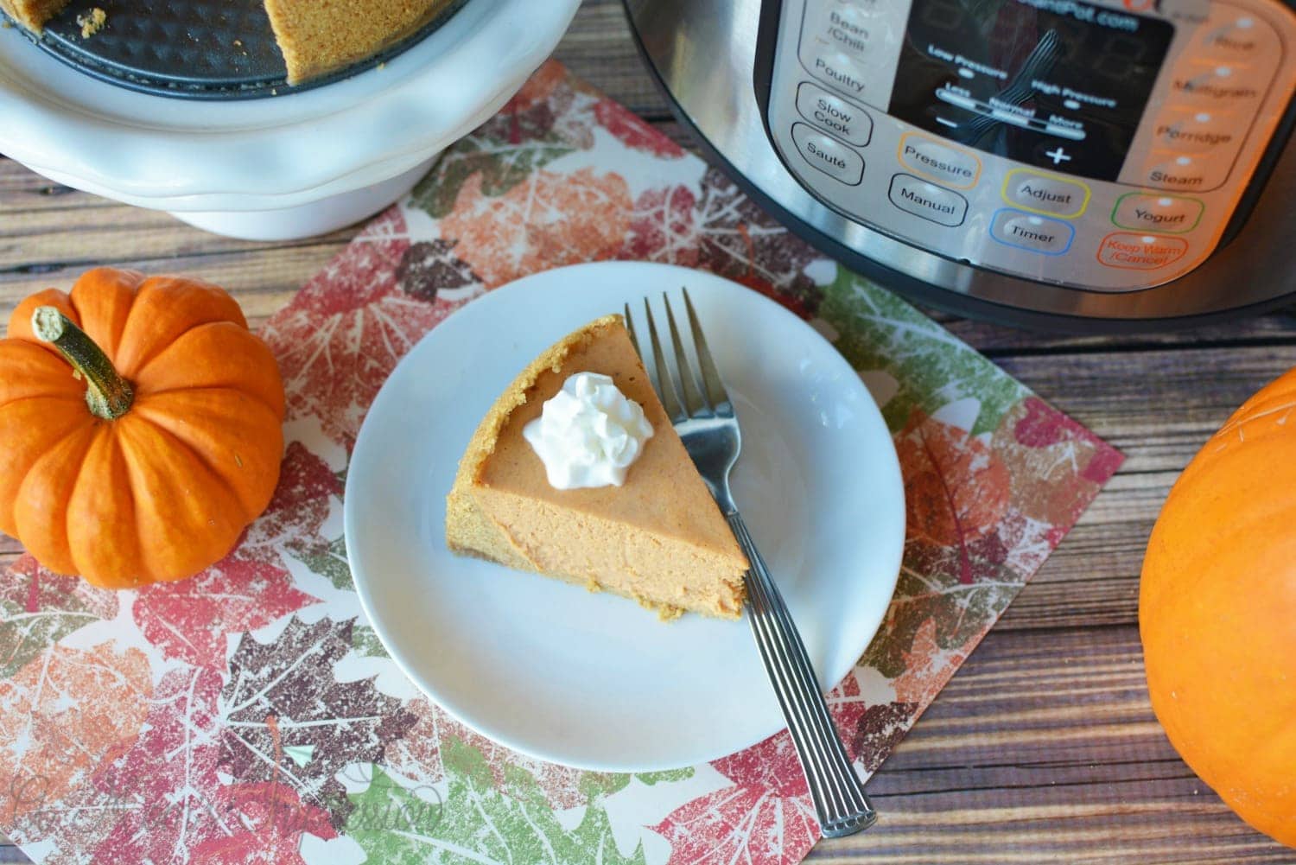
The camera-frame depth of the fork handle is 48.3 centimetres.
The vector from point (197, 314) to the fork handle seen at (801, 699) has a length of 23.4 centimetres.
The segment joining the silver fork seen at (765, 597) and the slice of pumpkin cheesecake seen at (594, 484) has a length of 6.5 centimetres.
